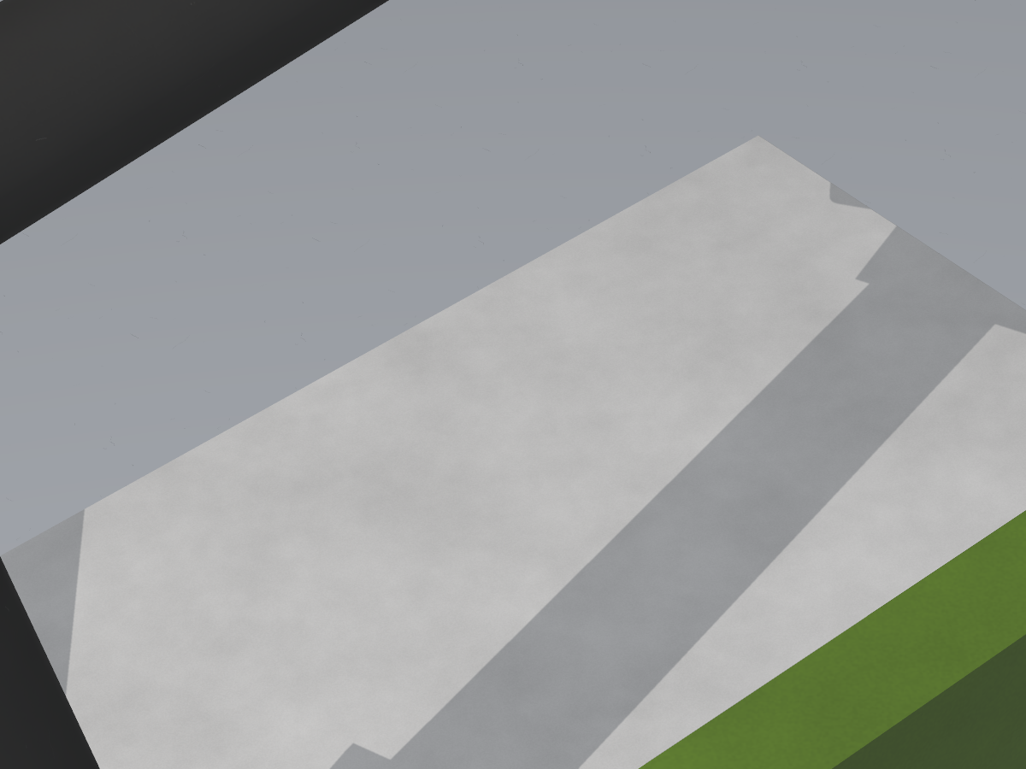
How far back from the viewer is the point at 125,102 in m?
0.728

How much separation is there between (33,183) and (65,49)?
38 mm

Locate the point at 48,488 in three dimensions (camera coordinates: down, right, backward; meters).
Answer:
(0.097, -0.434, -2.487)

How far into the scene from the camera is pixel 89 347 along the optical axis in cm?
263.4

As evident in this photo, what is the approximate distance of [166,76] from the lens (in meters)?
0.738

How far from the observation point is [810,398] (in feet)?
4.269

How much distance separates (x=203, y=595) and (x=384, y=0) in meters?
0.483

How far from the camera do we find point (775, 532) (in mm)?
1235

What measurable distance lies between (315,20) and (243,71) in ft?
0.101

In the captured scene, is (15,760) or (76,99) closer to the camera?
(76,99)

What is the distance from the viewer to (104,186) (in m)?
2.829

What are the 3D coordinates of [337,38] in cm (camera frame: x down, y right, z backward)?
(-39.0, -19.8, -299.9)

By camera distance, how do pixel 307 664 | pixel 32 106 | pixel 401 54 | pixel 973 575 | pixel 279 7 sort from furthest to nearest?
1. pixel 401 54
2. pixel 307 664
3. pixel 279 7
4. pixel 32 106
5. pixel 973 575

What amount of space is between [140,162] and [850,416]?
1684 mm

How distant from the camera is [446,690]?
46.45 inches

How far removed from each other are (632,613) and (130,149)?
521mm

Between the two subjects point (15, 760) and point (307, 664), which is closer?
point (15, 760)

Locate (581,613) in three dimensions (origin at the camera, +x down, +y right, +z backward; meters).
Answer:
(0.104, 0.031, -1.208)

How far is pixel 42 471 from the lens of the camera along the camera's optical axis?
8.221 ft

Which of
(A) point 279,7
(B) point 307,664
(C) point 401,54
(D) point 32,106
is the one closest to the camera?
(D) point 32,106

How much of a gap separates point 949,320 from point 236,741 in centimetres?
42.3

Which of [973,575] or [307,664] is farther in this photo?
[307,664]

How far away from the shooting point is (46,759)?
814 mm
